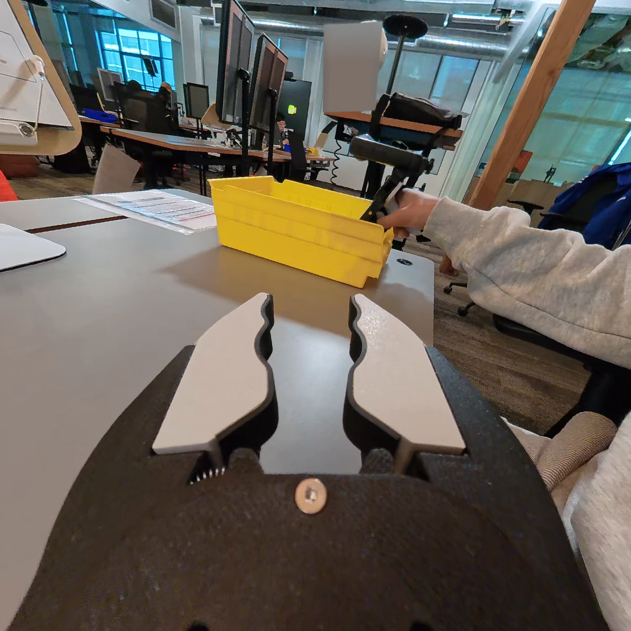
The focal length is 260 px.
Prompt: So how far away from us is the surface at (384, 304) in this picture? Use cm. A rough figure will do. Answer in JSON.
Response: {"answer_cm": 39}

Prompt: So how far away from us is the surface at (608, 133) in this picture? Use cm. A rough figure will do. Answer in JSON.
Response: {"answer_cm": 425}

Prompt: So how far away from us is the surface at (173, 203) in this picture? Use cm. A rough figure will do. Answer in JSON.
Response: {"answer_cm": 64}

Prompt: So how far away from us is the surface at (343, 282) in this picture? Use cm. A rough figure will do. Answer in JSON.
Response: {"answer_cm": 42}

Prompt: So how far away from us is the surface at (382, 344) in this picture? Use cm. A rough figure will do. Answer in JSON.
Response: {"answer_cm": 9}

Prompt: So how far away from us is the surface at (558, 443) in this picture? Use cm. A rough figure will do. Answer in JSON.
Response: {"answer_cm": 29}

